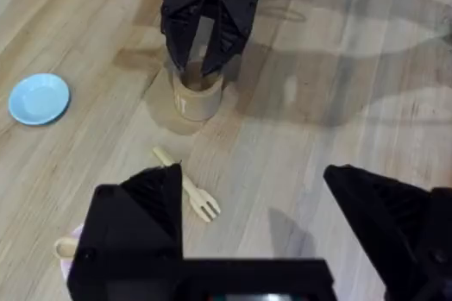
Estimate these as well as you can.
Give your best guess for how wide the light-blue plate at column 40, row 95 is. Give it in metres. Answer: 0.080 metres
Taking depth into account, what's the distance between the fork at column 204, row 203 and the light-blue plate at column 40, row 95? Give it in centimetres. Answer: 26.2 centimetres
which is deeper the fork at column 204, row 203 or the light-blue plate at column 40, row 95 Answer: the light-blue plate
